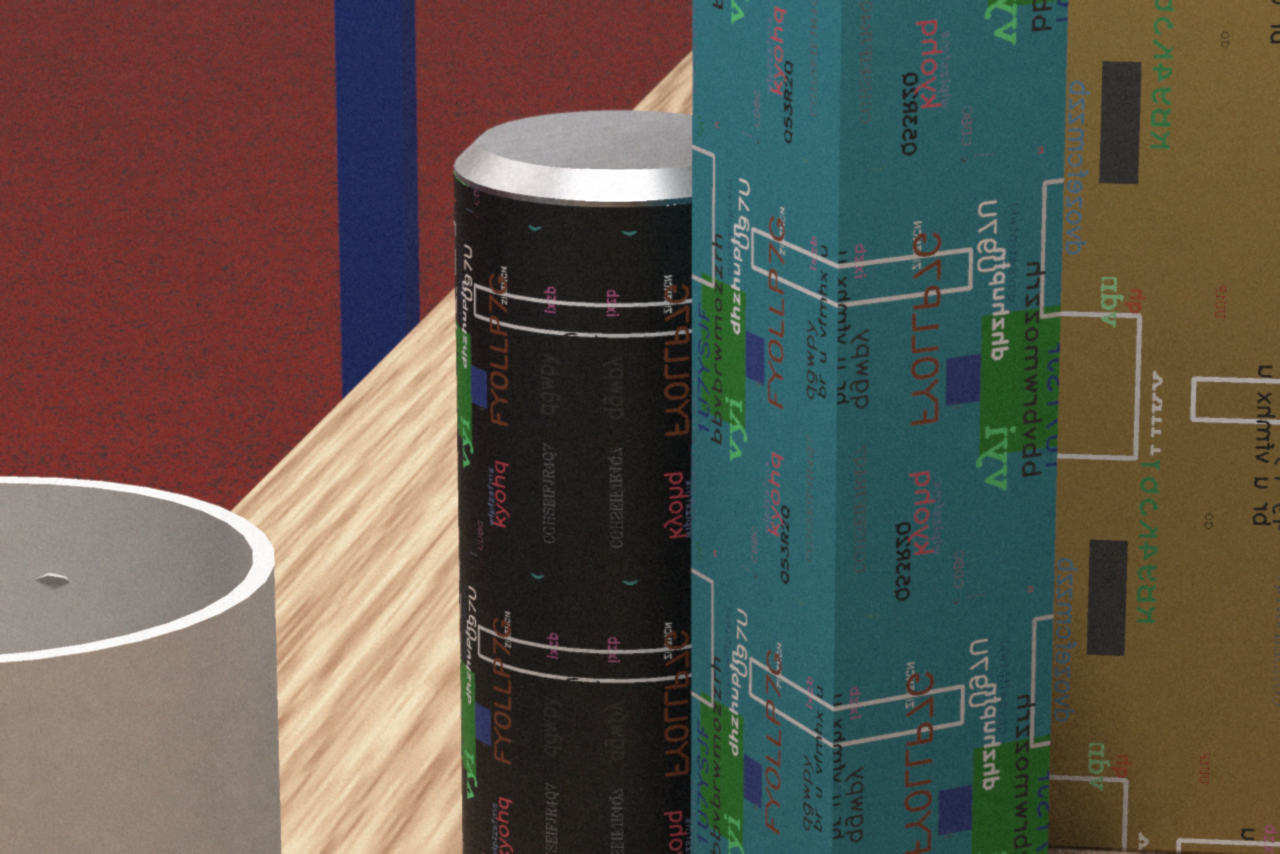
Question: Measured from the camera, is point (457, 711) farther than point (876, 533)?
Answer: Yes

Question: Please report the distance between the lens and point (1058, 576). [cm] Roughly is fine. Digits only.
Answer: 80

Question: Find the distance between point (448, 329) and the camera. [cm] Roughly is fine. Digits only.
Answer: 115

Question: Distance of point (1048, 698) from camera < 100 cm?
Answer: Yes

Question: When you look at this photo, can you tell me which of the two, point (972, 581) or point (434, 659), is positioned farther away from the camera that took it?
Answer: point (434, 659)

